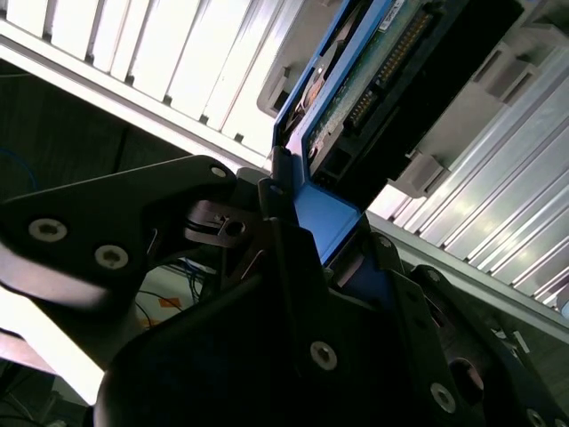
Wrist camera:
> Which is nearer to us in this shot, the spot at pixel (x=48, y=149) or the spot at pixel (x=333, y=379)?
the spot at pixel (x=333, y=379)
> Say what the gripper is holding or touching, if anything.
The gripper's fingers are at a blue-edged electronic part that has a circuit board and rows of connector pins.
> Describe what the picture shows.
A black robotic gripper reaches toward a blue and black electronic part with connector pins, in front of a bright, ribbed pale surface.
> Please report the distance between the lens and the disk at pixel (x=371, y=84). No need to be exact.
12 centimetres
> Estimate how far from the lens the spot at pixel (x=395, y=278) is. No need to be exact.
10 centimetres
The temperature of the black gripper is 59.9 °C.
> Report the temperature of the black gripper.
The temperature of the black gripper is 59.9 °C.
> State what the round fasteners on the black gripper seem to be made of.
They seem to be made of metal.
